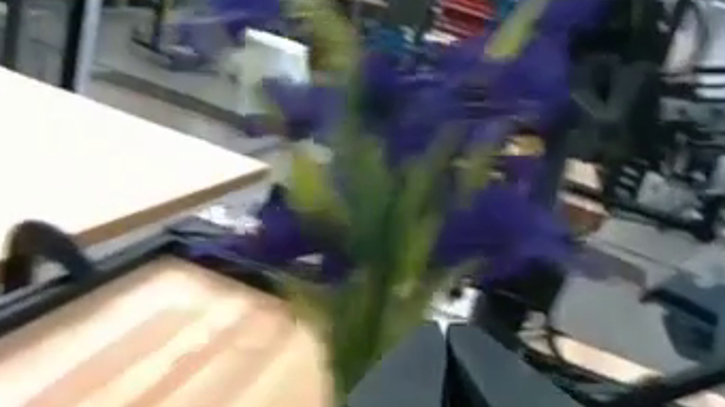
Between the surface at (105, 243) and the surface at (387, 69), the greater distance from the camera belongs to the surface at (105, 243).
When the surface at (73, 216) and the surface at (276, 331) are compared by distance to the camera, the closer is the surface at (276, 331).
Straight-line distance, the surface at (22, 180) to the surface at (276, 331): 41.9 cm.
